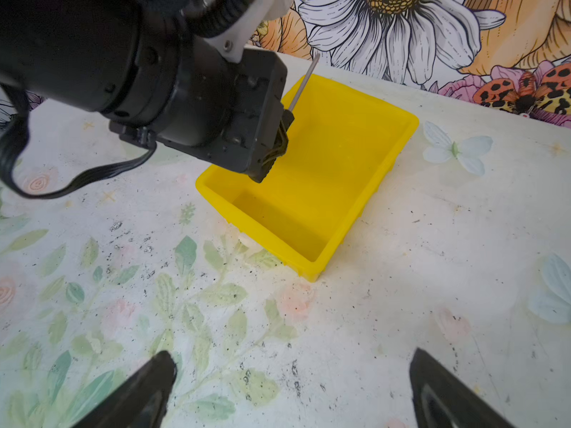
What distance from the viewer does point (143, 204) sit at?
14.39 inches

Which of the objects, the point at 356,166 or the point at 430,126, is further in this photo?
the point at 430,126

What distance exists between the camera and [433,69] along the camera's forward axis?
425 mm

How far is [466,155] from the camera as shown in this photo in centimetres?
35.9

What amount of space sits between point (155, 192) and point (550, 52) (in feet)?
1.982

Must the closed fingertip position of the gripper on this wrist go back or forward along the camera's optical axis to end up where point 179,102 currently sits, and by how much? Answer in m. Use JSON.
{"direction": "forward", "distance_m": 0.030}

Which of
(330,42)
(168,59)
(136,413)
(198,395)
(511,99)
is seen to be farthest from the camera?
(330,42)

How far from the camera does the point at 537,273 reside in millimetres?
271

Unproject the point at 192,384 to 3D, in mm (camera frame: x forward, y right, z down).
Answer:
(255, -100, 173)

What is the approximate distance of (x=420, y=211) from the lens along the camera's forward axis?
322 millimetres

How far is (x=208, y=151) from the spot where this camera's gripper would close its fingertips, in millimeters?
121

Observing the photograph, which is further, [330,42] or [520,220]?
[330,42]

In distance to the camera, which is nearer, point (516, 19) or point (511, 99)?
point (516, 19)

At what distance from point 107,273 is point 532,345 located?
507 mm

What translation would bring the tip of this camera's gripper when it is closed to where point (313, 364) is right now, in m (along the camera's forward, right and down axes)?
(0.159, 0.029, 0.098)

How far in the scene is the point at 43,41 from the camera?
0.081m

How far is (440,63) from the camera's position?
41.3cm

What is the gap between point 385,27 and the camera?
419 mm

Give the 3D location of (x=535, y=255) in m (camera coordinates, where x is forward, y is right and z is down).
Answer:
(0.281, 0.305, 0.047)

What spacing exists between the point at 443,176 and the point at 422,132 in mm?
86

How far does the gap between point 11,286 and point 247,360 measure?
339 millimetres

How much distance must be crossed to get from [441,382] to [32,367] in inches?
16.53

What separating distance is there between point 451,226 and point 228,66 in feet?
1.040

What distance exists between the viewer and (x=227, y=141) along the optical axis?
14.9 centimetres

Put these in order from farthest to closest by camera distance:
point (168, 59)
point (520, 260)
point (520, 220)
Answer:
point (520, 220)
point (520, 260)
point (168, 59)

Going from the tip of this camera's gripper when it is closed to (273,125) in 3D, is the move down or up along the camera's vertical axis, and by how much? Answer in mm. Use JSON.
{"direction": "up", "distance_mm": 105}

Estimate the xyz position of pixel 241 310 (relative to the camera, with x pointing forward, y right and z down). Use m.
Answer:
(0.285, -0.053, 0.109)
